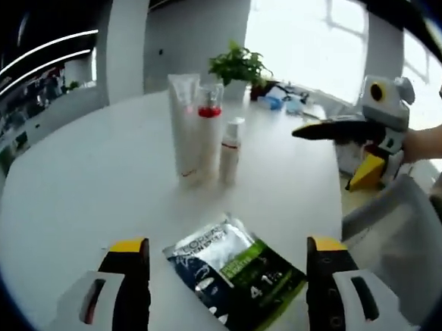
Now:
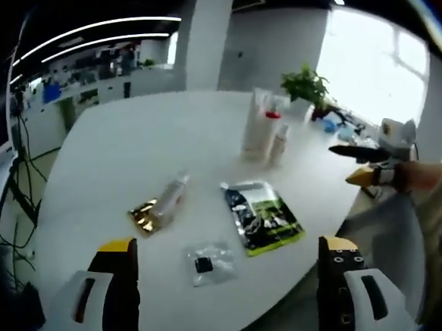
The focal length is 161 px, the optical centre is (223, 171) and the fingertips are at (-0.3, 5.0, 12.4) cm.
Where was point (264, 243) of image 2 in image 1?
[258, 322]
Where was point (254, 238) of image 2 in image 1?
[242, 321]
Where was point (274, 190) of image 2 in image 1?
[244, 228]
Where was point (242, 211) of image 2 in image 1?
[211, 288]
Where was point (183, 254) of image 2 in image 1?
out of view
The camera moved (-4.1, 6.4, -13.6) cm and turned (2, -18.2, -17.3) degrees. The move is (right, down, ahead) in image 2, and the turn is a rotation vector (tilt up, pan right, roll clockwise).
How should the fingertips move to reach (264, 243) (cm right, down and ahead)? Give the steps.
Same point in image 1: (258, 322)
Lens distortion: too large to triangulate
Depth by eye ≈ 23.5 cm
Right of the camera ≈ 6.5 cm
Down from the camera ≈ 11.6 cm
From the fingertips = (right, down, depth) - fingertips = (6.5, 11.6, 23.5) - (-0.3, 5.0, 12.4) = (6.8, 6.6, 11.1) cm
Would closing now pinch that exact spot? no
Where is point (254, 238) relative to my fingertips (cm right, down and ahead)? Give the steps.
Same point in image 1: (242, 321)
Lens distortion: too large to triangulate
Depth by eye ≈ 24.2 cm
Right of the camera ≈ 5.0 cm
Down from the camera ≈ 10.9 cm
From the fingertips = (right, down, depth) - fingertips = (5.0, 10.9, 24.2) - (-0.3, 5.0, 12.4) = (5.3, 5.9, 11.8) cm
Would closing now pinch that exact spot? no
